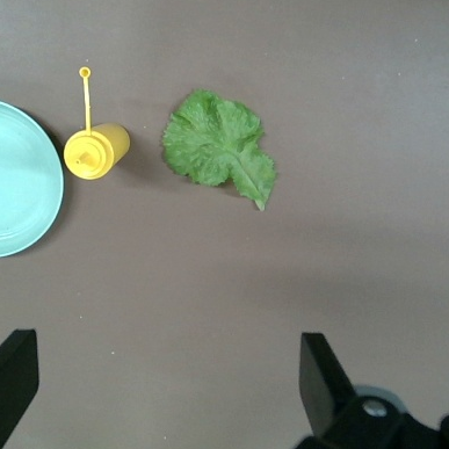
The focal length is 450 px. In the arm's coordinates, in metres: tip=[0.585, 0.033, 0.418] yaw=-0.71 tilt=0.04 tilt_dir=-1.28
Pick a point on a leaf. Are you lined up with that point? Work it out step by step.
Leaf: pixel (214, 134)
Spot straight below the gripper: (179, 181)
Error right in the image: about 0.044 m
Error up in the image: about 0.061 m
Image right, in the arm's axes = (cos(yaw), sin(yaw)) = (cos(-0.71), sin(-0.71)) = (0.758, -0.652)
Image up, in the arm's axes = (-sin(yaw), cos(yaw)) = (0.652, 0.758)
Move = error right * image right + error up * image up = 0.044 * (0.758, -0.652) + 0.061 * (0.652, 0.758) = (0.073, 0.018) m
Target = tip + move = (0.585, 0.033) + (0.073, 0.018) = (0.658, 0.051) m
Length of the move = sqrt(0.073^2 + 0.018^2) = 0.075 m
Lined up (within 0.02 m)? 0.075 >= 0.02, so no
